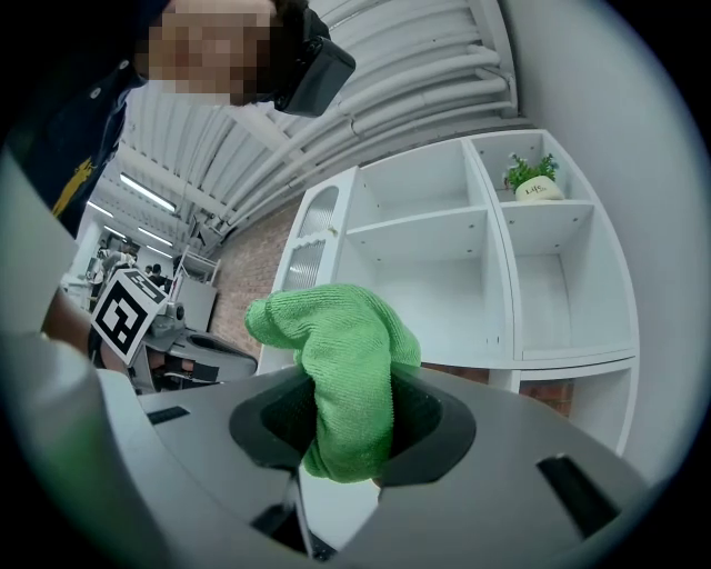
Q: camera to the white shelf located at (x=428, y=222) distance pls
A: around 39.2 cm
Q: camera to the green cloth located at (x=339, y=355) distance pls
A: around 7.7 cm
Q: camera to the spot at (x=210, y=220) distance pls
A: around 254.0 cm
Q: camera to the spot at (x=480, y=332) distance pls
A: around 41.1 cm
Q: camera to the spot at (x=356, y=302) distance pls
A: around 9.2 cm
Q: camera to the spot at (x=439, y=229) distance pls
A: around 40.4 cm
